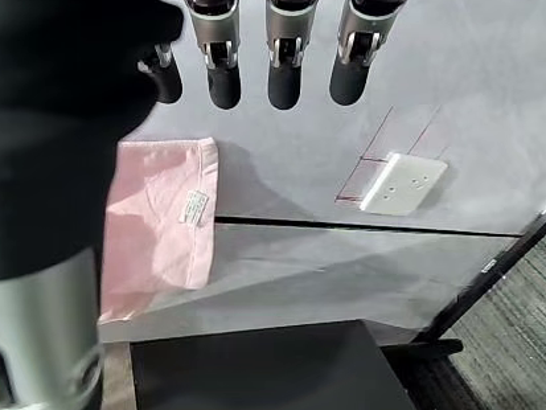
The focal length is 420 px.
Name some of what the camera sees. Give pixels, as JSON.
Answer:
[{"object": "white wall plate", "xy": [401, 181]}]

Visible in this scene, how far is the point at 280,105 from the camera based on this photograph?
0.640ft

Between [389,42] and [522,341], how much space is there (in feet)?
2.087

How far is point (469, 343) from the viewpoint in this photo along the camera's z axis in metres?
0.844

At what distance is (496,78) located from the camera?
1.500 feet

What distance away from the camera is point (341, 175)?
0.485 metres

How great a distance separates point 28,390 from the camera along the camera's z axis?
0.074 meters

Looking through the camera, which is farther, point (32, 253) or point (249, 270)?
point (249, 270)

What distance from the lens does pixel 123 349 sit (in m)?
0.478

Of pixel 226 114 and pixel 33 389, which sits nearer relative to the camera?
pixel 33 389

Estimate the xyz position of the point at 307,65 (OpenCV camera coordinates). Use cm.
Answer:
(3.0, -12.6, 37.3)

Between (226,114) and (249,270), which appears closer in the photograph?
(226,114)

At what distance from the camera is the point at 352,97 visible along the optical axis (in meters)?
0.183

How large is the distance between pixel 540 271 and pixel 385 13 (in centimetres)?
78.4

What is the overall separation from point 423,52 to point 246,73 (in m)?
0.176

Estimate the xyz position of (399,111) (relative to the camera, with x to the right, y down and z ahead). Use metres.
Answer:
(0.134, -0.100, 0.447)

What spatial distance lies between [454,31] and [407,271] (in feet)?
1.315

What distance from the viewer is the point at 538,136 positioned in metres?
0.554
